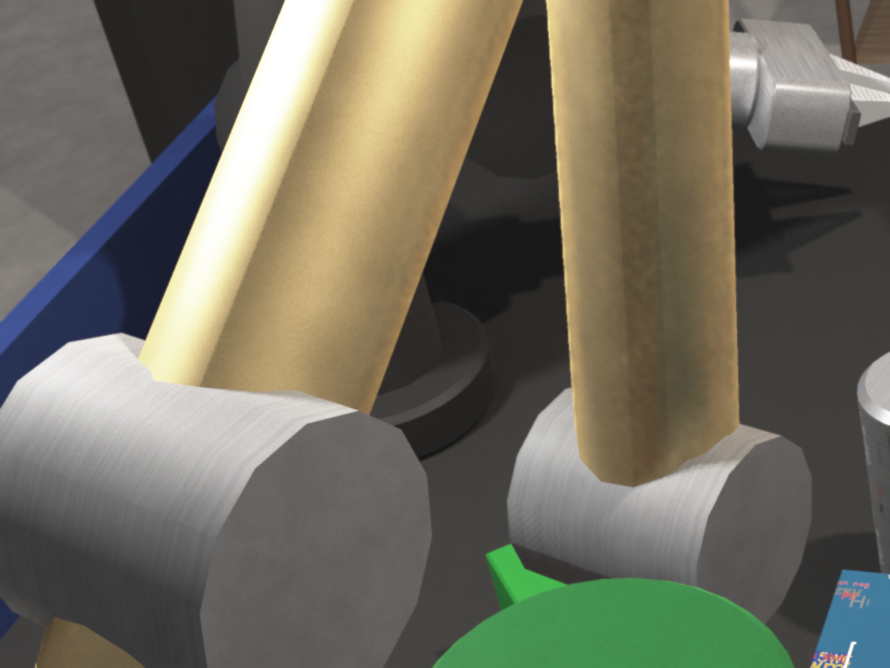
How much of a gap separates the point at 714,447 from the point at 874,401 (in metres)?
0.170

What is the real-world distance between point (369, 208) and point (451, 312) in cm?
67.3

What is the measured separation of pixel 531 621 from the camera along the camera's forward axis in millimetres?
384

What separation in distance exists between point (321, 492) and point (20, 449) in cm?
8.4

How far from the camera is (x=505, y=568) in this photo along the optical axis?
960 mm

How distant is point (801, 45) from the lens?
1.171 metres

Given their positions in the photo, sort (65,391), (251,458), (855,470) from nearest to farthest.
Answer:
(251,458) < (65,391) < (855,470)

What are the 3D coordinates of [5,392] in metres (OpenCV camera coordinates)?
(-0.244, 0.033, 1.090)

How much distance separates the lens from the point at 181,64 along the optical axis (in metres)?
2.417

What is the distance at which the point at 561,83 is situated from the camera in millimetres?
716

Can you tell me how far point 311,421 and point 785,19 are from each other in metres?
2.579

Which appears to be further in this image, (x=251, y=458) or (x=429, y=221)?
(x=429, y=221)

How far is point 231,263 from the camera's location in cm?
52.6

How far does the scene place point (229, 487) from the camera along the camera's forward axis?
1.570 feet

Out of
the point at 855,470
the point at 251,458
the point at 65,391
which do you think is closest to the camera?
the point at 251,458

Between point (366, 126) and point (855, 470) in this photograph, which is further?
point (855, 470)

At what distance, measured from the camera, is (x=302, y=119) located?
53.7cm

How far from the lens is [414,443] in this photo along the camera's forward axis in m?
1.139

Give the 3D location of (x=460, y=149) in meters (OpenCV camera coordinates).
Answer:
(0.004, -0.053, 0.562)

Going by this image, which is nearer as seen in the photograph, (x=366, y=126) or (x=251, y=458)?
(x=251, y=458)

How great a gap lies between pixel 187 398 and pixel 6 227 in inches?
100.13

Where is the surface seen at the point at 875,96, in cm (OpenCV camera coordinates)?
(25.3, -14.0, 115.8)

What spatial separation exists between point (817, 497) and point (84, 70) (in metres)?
2.537
